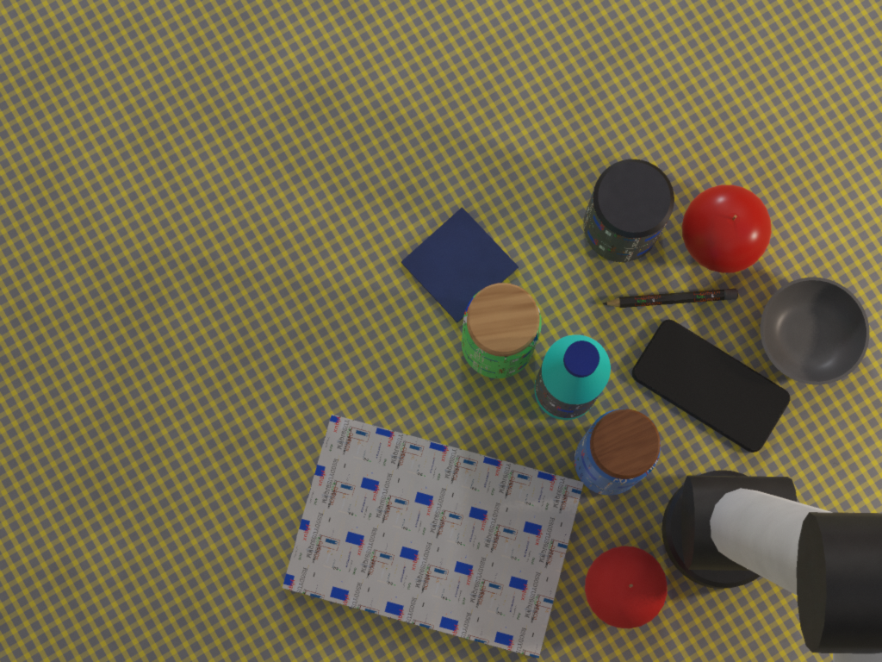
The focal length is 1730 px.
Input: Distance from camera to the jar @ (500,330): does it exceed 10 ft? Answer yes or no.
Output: no
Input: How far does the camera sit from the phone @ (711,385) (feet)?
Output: 5.4
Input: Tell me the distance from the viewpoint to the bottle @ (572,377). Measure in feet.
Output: 4.9
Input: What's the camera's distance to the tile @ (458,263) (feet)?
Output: 5.5
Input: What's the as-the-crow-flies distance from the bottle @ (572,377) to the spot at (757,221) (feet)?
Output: 0.8
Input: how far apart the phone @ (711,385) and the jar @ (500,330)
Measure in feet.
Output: 0.8
